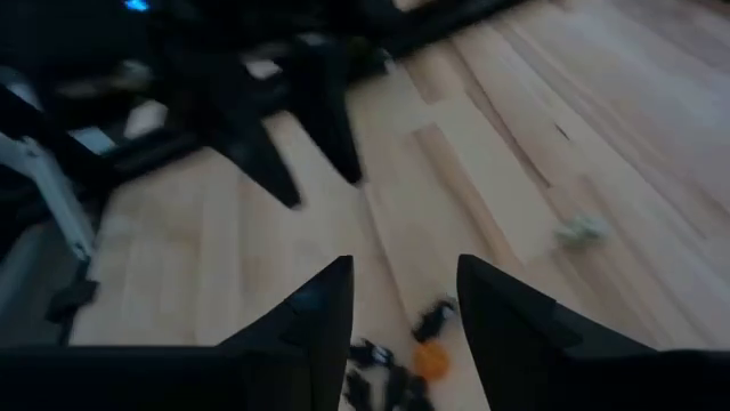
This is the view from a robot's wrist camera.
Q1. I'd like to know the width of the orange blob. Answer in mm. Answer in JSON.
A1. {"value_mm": 23}

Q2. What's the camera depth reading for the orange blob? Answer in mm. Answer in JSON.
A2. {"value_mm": 247}

